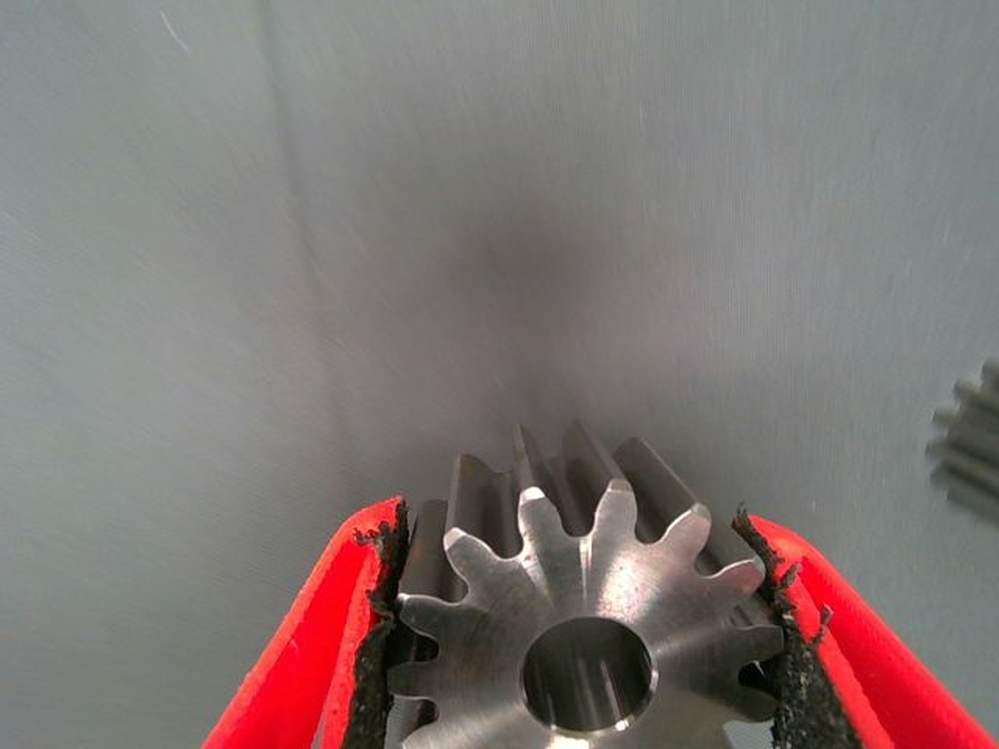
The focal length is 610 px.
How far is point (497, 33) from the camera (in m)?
0.129
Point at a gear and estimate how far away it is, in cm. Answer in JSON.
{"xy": [590, 638], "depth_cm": 7.8}
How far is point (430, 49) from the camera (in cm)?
12.9
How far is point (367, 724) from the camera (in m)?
0.066
